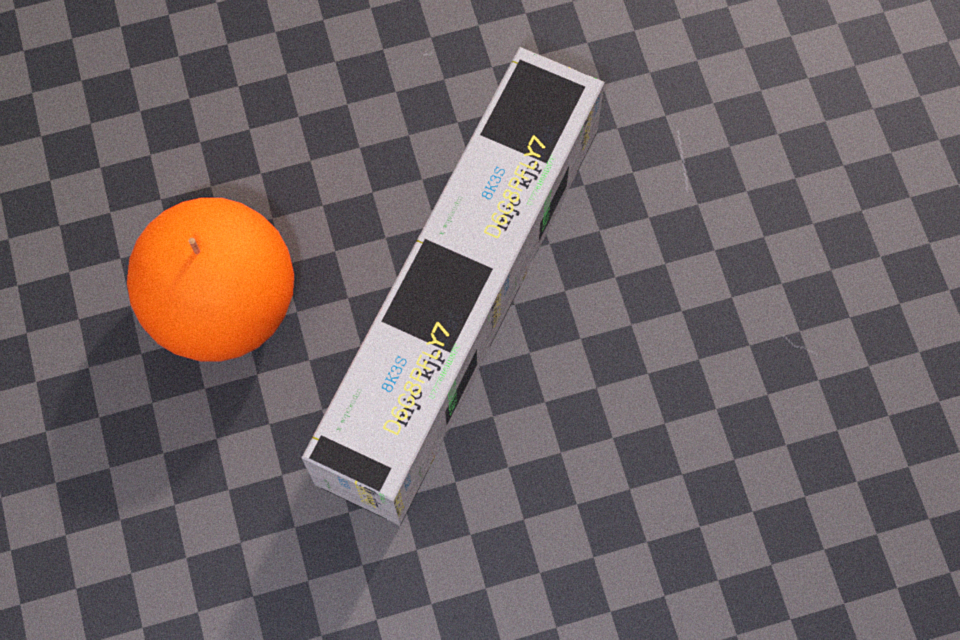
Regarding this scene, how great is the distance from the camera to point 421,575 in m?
0.571

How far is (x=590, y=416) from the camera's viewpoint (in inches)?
23.30

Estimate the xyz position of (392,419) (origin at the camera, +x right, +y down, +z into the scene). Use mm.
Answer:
(-32, 37, 545)

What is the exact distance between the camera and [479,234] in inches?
22.40

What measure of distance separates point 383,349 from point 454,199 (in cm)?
6.7

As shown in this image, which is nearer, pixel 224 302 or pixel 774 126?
pixel 224 302

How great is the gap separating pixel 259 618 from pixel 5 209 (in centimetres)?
20.6

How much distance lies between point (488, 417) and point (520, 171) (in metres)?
0.099

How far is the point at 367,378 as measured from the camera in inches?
21.65

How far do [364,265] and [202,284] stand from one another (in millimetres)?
85

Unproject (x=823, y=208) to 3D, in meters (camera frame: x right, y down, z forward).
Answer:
(0.144, -0.047, 0.621)

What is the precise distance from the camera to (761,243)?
61.6cm

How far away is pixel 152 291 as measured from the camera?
21.85 inches

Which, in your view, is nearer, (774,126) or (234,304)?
(234,304)

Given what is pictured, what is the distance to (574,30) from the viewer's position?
65.1cm

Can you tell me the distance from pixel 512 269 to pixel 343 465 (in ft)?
0.330

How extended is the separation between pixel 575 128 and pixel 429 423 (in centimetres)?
13.3

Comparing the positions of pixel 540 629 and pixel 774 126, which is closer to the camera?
pixel 540 629

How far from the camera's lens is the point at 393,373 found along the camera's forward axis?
550mm

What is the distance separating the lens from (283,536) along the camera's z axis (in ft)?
1.892

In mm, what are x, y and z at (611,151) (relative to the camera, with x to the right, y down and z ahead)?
(56, -72, 631)
